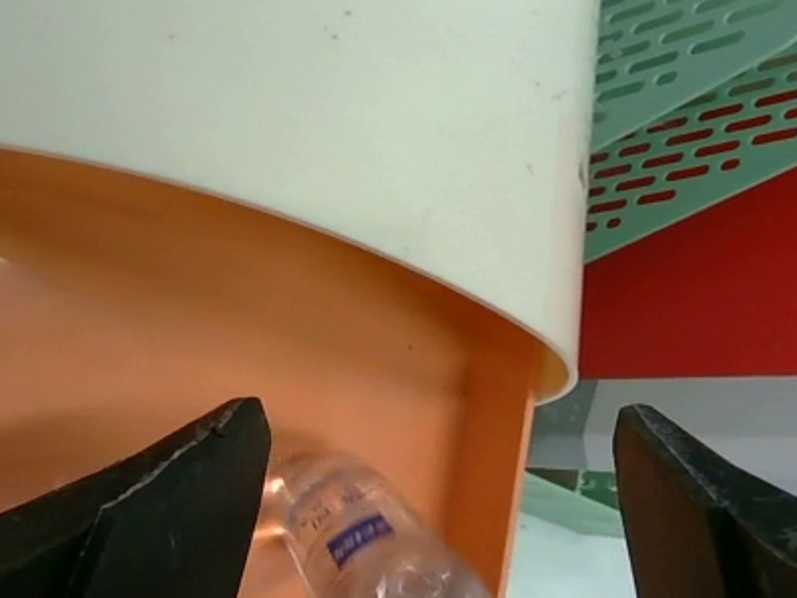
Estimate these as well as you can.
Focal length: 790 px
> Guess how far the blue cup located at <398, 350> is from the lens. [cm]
I don't see a blue cup.
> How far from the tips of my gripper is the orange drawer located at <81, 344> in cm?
The gap from the gripper tips to the orange drawer located at <81, 344> is around 8.7 centimeters.
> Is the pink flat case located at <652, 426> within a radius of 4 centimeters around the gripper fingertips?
I can't find the pink flat case in this picture.
